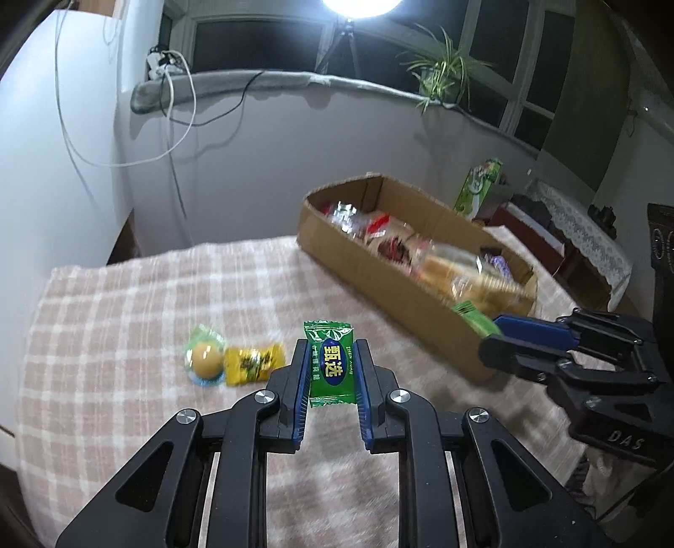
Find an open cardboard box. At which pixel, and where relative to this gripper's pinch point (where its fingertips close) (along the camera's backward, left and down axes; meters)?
[379,291], offset (-0.099, -0.042, -0.026)

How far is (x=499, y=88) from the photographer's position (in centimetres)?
119.9

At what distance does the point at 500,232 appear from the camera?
43.1 centimetres

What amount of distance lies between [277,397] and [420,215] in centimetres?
31.9

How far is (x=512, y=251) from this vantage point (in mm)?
264

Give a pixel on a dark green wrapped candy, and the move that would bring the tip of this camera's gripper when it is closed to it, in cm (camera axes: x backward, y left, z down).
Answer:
(330, 363), offset (1.6, 0.1, 0.3)

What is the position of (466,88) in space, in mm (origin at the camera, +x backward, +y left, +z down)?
(-525, -393, -560)

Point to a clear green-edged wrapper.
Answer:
[205,358]

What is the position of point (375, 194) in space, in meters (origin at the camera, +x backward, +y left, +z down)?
(-0.354, -0.061, -0.124)

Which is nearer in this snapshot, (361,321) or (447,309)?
(447,309)

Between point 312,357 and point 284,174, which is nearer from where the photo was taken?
point 312,357

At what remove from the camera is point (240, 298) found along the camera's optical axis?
0.227 metres

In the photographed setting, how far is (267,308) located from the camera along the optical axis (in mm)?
225

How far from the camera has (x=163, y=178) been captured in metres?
0.500

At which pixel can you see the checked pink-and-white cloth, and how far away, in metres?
[126,337], 0.170 metres

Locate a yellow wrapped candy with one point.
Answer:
(252, 363)

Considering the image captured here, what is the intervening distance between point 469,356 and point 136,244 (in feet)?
2.601

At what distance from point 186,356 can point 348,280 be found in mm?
165

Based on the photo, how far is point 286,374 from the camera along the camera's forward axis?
9.5cm

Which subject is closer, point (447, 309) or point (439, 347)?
point (447, 309)

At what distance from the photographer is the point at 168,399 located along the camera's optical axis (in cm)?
14.8

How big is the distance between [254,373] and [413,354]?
13.4 cm
